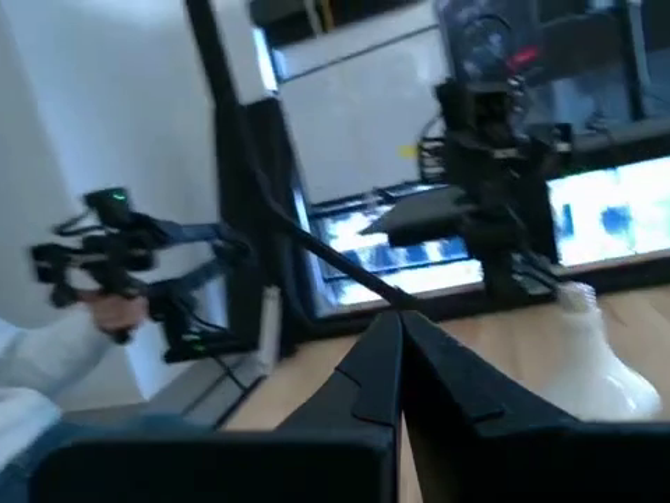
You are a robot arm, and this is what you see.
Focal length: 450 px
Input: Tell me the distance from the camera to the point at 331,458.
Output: about 35 millimetres
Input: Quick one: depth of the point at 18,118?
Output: about 2407 millimetres
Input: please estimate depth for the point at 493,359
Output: about 544 millimetres
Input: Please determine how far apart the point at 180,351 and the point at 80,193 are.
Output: about 2056 millimetres
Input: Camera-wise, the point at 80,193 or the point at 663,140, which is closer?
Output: the point at 663,140
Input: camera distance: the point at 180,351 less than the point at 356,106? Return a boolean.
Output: true
